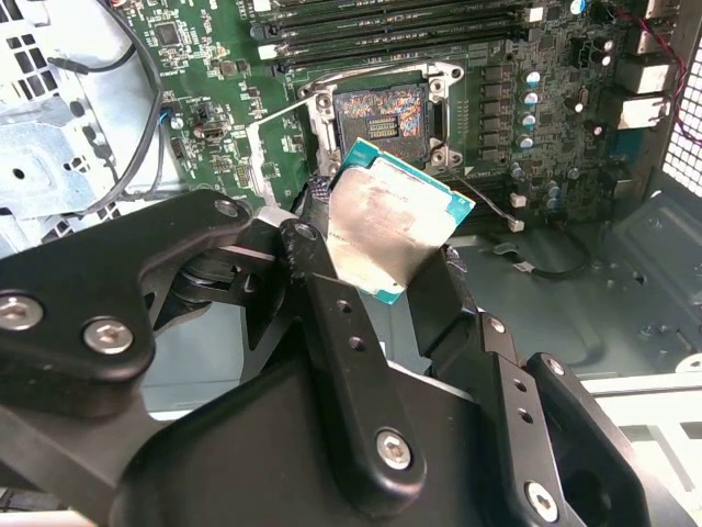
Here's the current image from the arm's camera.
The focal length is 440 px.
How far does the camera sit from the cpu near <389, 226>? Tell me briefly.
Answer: Roughly 0.143 m from the viewpoint.
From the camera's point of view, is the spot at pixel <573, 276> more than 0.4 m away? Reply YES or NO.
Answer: NO
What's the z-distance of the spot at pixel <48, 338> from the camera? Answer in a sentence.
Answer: I'd say 0.057 m.
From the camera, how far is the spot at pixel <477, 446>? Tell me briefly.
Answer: Approximately 0.079 m.
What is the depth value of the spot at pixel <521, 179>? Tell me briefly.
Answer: Approximately 0.300 m.
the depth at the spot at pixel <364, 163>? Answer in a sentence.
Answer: The spot at pixel <364, 163> sits about 0.137 m away.
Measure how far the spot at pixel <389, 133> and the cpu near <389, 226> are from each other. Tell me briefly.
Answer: Best guess: 0.160 m.
